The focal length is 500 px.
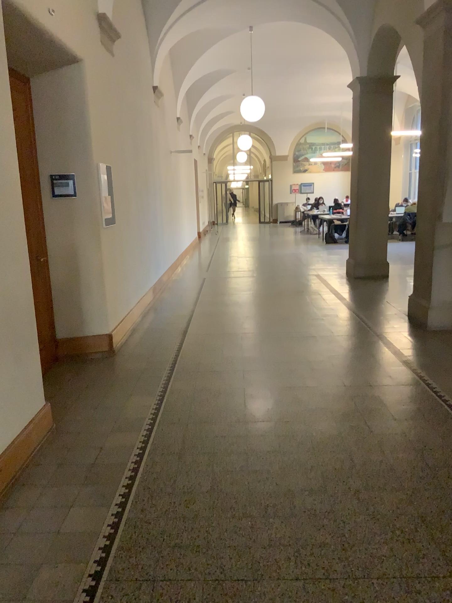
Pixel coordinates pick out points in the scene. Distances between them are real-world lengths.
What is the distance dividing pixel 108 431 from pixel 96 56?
11.5 ft

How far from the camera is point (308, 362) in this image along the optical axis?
4469 mm

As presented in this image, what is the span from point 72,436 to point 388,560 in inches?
79.5

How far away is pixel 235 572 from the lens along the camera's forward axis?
206cm

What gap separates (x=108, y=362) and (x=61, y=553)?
2.50 m

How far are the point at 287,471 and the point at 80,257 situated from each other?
9.51 ft

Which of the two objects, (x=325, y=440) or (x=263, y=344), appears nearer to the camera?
(x=325, y=440)

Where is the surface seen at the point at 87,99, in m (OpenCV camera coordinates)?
(-1.22, -1.74, 4.44)

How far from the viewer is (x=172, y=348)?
4.92 metres

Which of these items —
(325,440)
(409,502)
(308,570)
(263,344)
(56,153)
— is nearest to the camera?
(308,570)

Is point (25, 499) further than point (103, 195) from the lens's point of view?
No

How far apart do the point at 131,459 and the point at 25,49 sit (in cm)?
294

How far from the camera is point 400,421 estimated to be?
3.31m

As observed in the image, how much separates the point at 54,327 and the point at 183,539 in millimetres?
3004

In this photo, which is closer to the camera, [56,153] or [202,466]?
[202,466]

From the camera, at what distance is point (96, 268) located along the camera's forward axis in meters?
4.75

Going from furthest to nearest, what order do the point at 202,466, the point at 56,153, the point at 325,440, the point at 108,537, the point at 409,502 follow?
the point at 56,153, the point at 325,440, the point at 202,466, the point at 409,502, the point at 108,537

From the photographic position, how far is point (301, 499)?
2512 mm

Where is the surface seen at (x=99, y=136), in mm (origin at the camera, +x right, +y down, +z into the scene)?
(-1200, -1505, 4766)

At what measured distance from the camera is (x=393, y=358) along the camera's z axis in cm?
447

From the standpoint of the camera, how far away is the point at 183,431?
129 inches

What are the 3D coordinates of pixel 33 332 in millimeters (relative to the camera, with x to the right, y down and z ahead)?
(-1158, 225, 3020)

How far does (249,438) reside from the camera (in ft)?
10.3
